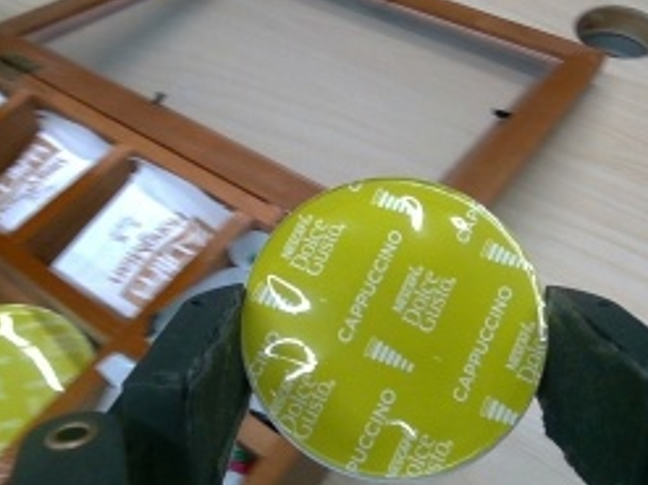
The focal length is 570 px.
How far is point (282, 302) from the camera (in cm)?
9.3
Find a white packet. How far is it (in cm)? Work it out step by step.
Pixel: (161, 218)
Edges: (96, 294), (188, 182)
Span in pixels = sqrt((188 - 96)^2 + (294 - 182)^2) = 145 px
True span ≈ 5.2 cm
Depth = focal length * true span / span in pixels = 570 * 5.2 / 145 = 20.4 cm
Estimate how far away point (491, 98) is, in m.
0.301
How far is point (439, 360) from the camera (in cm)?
8.9
